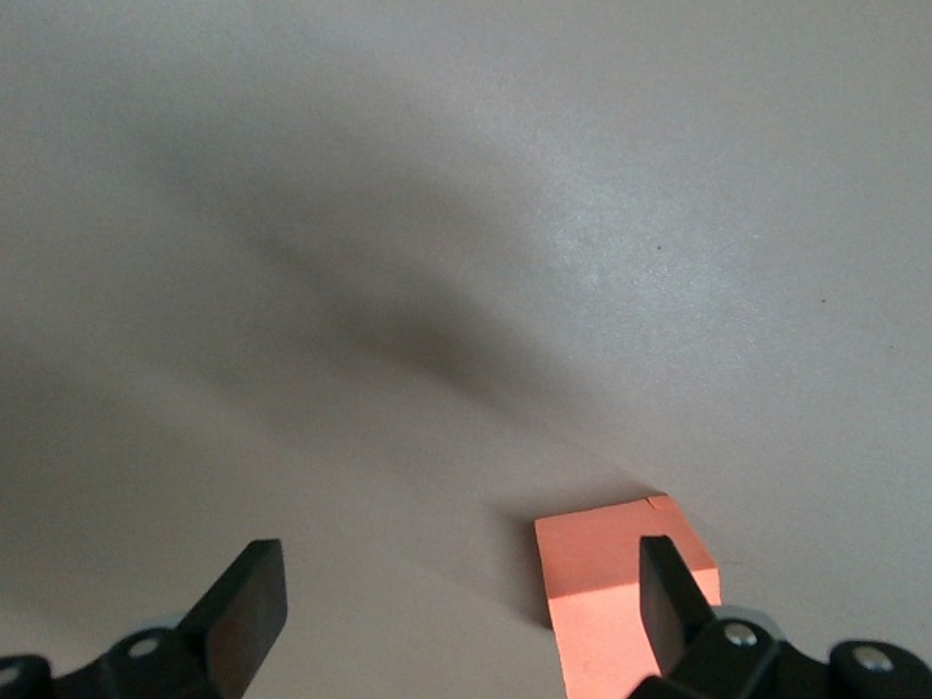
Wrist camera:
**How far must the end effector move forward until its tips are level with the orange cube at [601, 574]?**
Approx. 5.4 cm.

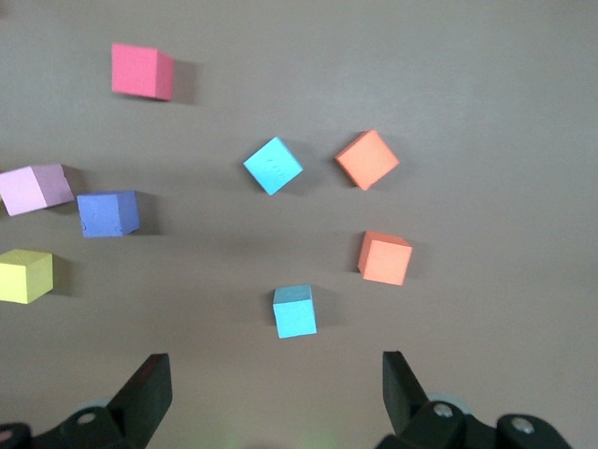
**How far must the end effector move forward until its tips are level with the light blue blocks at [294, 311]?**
Approx. 37.7 cm.

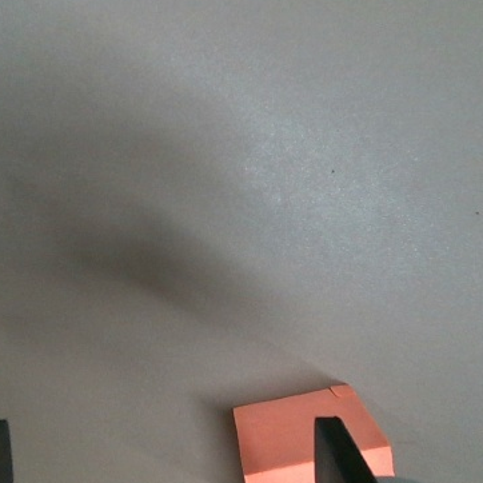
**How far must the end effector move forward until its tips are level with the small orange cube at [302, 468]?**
Approx. 4.3 cm.

